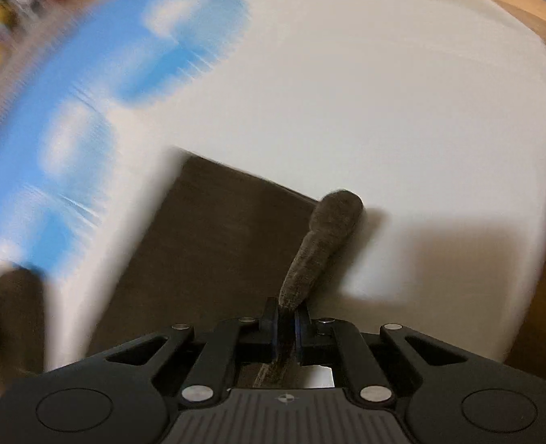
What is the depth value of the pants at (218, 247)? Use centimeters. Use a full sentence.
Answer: The estimated depth of the pants at (218, 247) from the camera is 23.9 cm.
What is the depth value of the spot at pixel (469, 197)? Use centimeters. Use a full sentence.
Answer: In this image, the depth of the spot at pixel (469, 197) is roughly 18.8 cm.
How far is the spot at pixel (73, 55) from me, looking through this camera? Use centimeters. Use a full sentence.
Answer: Measured from the camera, the spot at pixel (73, 55) is 56.5 cm away.
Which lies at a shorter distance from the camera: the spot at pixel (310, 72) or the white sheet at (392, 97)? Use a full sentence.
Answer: Of the spot at pixel (310, 72) and the white sheet at (392, 97), the lower depth value goes to the white sheet at (392, 97).
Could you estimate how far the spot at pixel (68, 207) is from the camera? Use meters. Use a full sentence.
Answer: The distance from the camera to the spot at pixel (68, 207) is 0.330 m.
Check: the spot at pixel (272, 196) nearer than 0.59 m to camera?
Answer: Yes.
